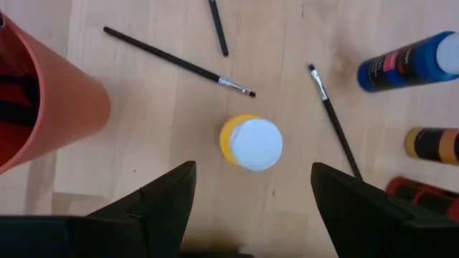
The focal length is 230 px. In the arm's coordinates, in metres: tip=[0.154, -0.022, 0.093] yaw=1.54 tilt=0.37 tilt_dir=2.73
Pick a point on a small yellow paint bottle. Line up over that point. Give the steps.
Small yellow paint bottle: pixel (250, 143)
Where the gripper would land: (249, 168)
Offset right in the picture ≈ 0.001 m
Offset up in the picture ≈ 0.013 m
Picture right, in the arm's axes = (cos(yaw), sin(yaw)) = (cos(1.54), sin(1.54)) = (0.031, 1.000)
Picture up, in the arm's axes = (-sin(yaw), cos(yaw)) = (-1.000, 0.031)
Move = offset right * picture right + offset up * picture up = 0.001 * (0.031, 1.000) + 0.013 * (-1.000, 0.031) = (-0.013, 0.001) m
Goal = tip + move = (0.154, -0.022) + (-0.013, 0.001) = (0.141, -0.021) m
Distance to move = sqrt((-0.013)^2 + 0.001^2) = 0.013 m
Lined up already (within 0.02 m)? 0.013 < 0.02, so yes
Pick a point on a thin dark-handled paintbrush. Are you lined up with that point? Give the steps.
Thin dark-handled paintbrush: pixel (176, 61)
Where the gripper would land: (249, 168)
Offset right in the picture ≈ -0.045 m
Offset up in the picture ≈ 0.080 m
Picture right, in the arm's axes = (cos(yaw), sin(yaw)) = (cos(1.54), sin(1.54)) = (0.031, 1.000)
Picture up, in the arm's axes = (-sin(yaw), cos(yaw)) = (-1.000, 0.031)
Move = offset right * picture right + offset up * picture up = -0.045 * (0.031, 1.000) + 0.080 * (-1.000, 0.031) = (-0.081, -0.043) m
Goal = tip + move = (0.154, -0.022) + (-0.081, -0.043) = (0.073, -0.065) m
Distance to move = sqrt((-0.081)^2 + (-0.043)^2) = 0.092 m
Lined up (within 0.02 m)? 0.092 >= 0.02, so no
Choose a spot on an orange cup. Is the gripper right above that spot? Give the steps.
Orange cup: pixel (43, 107)
Where the gripper would land: (249, 168)
Offset right in the picture ≈ -0.090 m
Offset up in the picture ≈ 0.029 m
Picture right, in the arm's axes = (cos(yaw), sin(yaw)) = (cos(1.54), sin(1.54)) = (0.031, 1.000)
Picture up, in the arm's axes = (-sin(yaw), cos(yaw)) = (-1.000, 0.031)
Move = offset right * picture right + offset up * picture up = -0.090 * (0.031, 1.000) + 0.029 * (-1.000, 0.031) = (-0.032, -0.089) m
Goal = tip + move = (0.154, -0.022) + (-0.032, -0.089) = (0.122, -0.111) m
Distance to move = sqrt((-0.032)^2 + (-0.089)^2) = 0.095 m
Lined up (within 0.02 m)? 0.095 >= 0.02, so no
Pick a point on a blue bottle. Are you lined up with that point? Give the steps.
Blue bottle: pixel (409, 64)
Where the gripper would land: (249, 168)
Offset right in the picture ≈ 0.130 m
Offset up in the picture ≈ 0.068 m
Picture right, in the arm's axes = (cos(yaw), sin(yaw)) = (cos(1.54), sin(1.54)) = (0.031, 1.000)
Picture up, in the arm's axes = (-sin(yaw), cos(yaw)) = (-1.000, 0.031)
Move = offset right * picture right + offset up * picture up = 0.130 * (0.031, 1.000) + 0.068 * (-1.000, 0.031) = (-0.064, 0.132) m
Goal = tip + move = (0.154, -0.022) + (-0.064, 0.132) = (0.090, 0.110) m
Distance to move = sqrt((-0.064)^2 + 0.132^2) = 0.147 m
Lined up (within 0.02 m)? 0.147 >= 0.02, so no
